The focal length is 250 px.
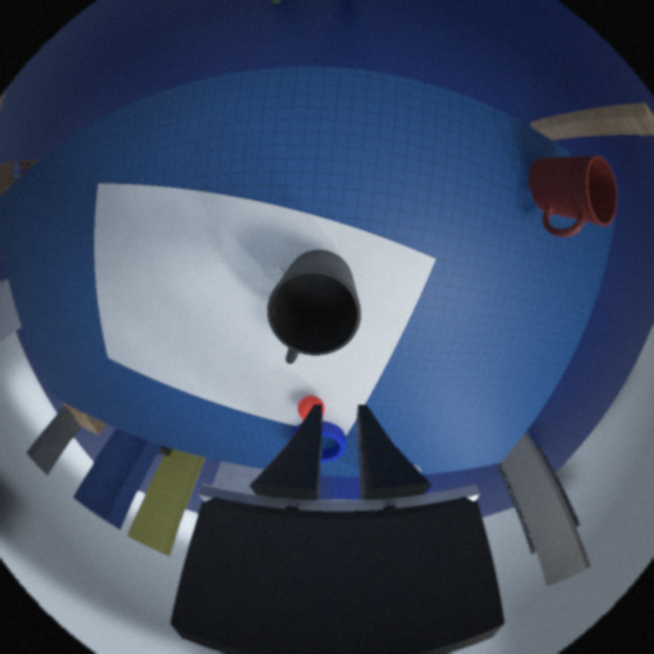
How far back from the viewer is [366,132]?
0.20m

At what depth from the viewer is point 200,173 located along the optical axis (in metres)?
0.22

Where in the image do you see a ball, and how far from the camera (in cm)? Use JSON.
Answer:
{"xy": [307, 404], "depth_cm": 32.4}

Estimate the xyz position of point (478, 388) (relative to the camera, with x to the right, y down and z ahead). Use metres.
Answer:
(0.249, 0.101, 0.348)

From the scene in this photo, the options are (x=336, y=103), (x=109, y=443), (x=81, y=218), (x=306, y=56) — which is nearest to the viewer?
(x=336, y=103)

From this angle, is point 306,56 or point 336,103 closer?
point 336,103

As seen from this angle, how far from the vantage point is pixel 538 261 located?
24.7 cm

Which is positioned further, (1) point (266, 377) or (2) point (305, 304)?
(1) point (266, 377)

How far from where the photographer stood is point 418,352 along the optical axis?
0.32 meters

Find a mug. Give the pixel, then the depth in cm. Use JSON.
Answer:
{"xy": [314, 306], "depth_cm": 28.5}

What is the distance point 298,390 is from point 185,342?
0.18 m

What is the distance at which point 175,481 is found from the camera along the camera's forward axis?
4.422 ft

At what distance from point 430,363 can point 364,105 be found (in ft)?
1.09

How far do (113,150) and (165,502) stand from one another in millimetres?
1967

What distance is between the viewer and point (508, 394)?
35.7 centimetres

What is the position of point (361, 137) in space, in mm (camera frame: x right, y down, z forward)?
(35, -194, 201)

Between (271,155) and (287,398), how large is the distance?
1.055ft

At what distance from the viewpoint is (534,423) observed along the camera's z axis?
5.843 ft

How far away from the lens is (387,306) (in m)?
0.29
